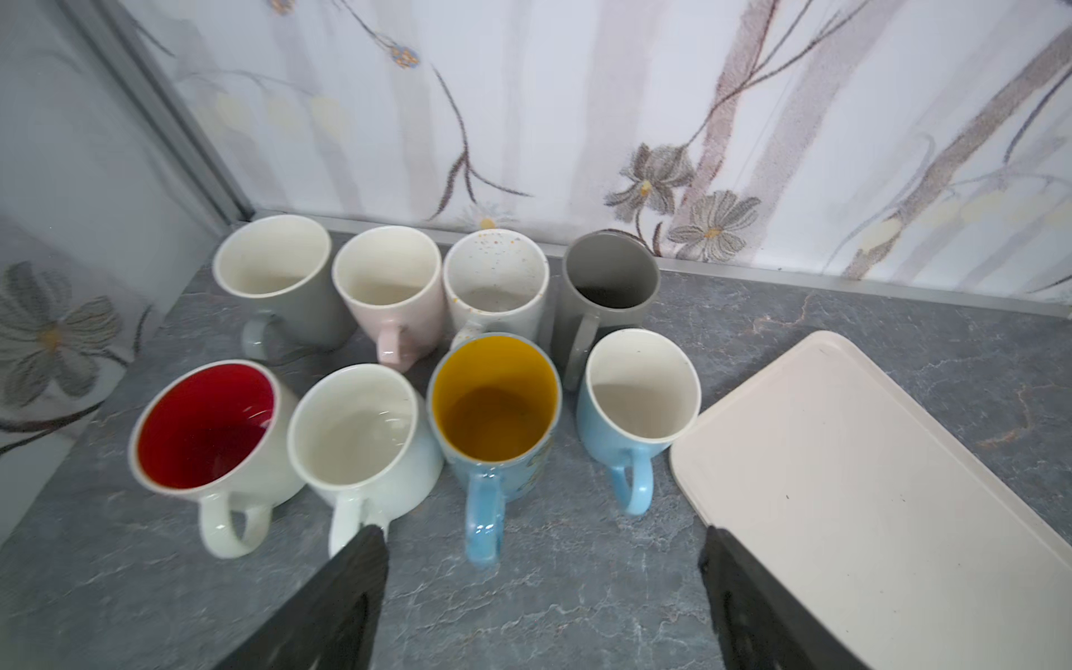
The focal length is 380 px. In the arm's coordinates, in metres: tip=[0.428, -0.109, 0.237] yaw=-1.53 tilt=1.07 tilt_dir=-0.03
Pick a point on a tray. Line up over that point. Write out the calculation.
Tray: pixel (870, 492)
Where the gripper would land: (507, 581)
Offset right in the picture ≈ 0.326 m
Offset up in the picture ≈ 0.063 m
Picture right, in the arm's axes = (cos(yaw), sin(yaw)) = (cos(-1.53), sin(-1.53)) = (0.041, -0.999)
Picture up, in the arm's axes = (-sin(yaw), cos(yaw)) = (0.999, 0.041)
Move = offset right × picture right + offset up × picture up = 0.326 × (0.041, -0.999) + 0.063 × (0.999, 0.041) = (0.076, -0.323) m
New position = tip + move = (0.428, -0.109) + (0.076, -0.323) = (0.504, -0.432) m
Length of the move = √(0.076² + (-0.323)²) = 0.332 m
Lined up before moving (within 0.02 m)? 0.332 ≥ 0.02, so no
